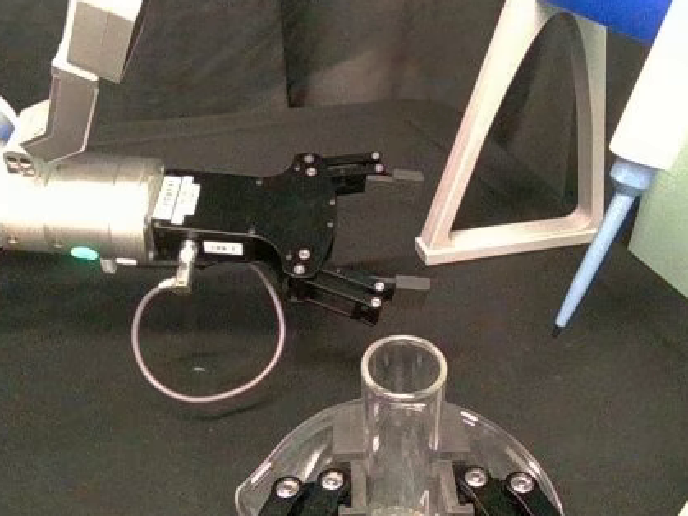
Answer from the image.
Input: Quick one: depth of the spot at (670, 66)? In mm, please.
Output: 269
Input: Depth check: is the spot at (682, 245) in front of the spot at (156, 91) from the camera's point of view? True or false?
Output: False
Input: Estimate how far from the lens the spot at (532, 354) is. In mm, please.
Output: 432
